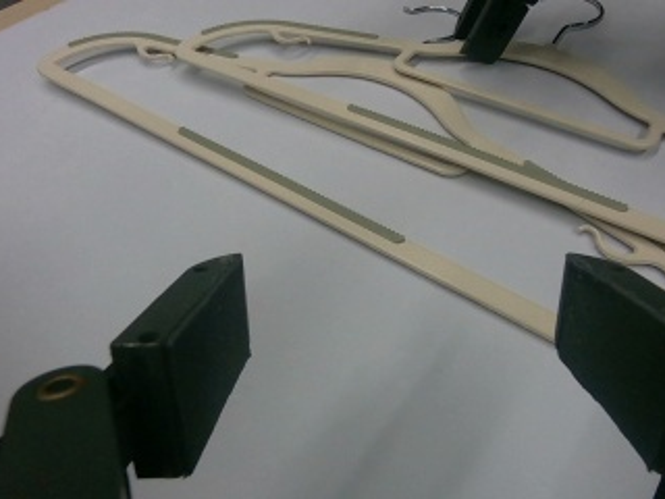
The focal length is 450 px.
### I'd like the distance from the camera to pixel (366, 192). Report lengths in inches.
About 8.9 inches.

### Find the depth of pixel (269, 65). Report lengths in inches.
About 11.8 inches from the camera.

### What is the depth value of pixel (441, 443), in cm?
15.2 centimeters from the camera.

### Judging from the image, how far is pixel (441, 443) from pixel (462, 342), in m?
approx 0.039 meters

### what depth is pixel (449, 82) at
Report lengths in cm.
Depth: 27.0 centimeters.

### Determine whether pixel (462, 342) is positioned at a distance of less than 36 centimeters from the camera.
Yes.

